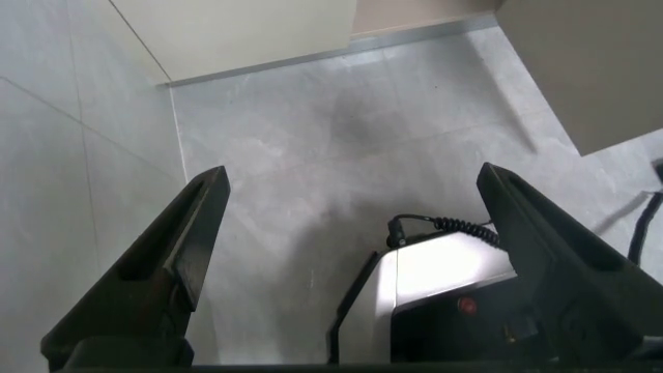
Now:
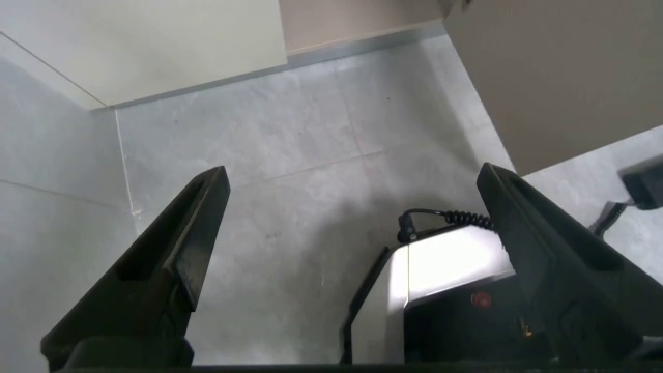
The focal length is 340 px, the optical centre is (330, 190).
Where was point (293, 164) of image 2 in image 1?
[345, 146]
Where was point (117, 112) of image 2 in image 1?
[172, 90]
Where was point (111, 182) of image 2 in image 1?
[172, 157]
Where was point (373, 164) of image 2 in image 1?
[422, 149]
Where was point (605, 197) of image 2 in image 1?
[640, 186]
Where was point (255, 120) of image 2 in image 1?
[308, 103]
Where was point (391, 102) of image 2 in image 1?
[438, 90]
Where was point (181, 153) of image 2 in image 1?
[235, 133]
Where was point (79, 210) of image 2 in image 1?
[154, 180]
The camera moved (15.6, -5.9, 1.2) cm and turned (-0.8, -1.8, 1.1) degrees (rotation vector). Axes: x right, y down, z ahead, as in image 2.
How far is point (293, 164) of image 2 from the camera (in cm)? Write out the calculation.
In image 1: (345, 146)
Lens distortion: small
Without the rotation = (345, 146) rotated by (0.8, 1.8, -1.1) degrees = (355, 141)
Disparity in x = 355 − 293 = 62 px
Pixels from centre = 355 − 330 = 25 px
Depth = (focal length × move right − pixels from centre × move ahead) / disparity = (340 × 15.6 − 25 × 1.2) / 62 = (5304 − 30) / 62 = 5274 / 62 = 85.1 cm
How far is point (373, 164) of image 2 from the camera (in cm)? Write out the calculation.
In image 1: (422, 149)
Lens distortion: small
Without the rotation = (422, 149) rotated by (0.8, 1.8, -1.1) degrees = (433, 142)
Disparity in x = 433 − 373 = 60 px
Pixels from centre = 433 − 330 = 103 px
Depth = (focal length × move right − pixels from centre × move ahead) / disparity = (340 × 15.6 − 103 × 1.2) / 60 = (5304 − 123.6) / 60 = 5180.4 / 60 = 86.3 cm
